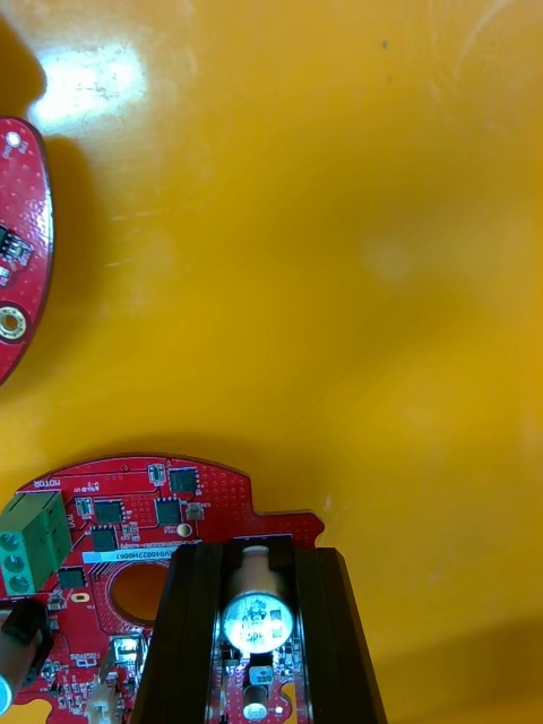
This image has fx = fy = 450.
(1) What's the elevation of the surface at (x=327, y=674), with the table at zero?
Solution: Its height is 0.052 m.
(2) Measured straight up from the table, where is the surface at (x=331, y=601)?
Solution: Its height is 0.037 m.
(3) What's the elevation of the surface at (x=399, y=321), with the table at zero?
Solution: It's 0.000 m up.
